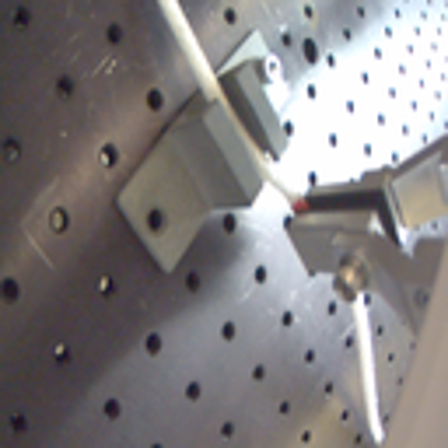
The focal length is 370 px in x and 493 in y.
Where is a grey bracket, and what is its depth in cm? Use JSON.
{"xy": [201, 166], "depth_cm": 13.1}
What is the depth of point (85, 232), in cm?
12.0
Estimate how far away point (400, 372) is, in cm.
24.4
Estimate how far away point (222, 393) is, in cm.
15.4
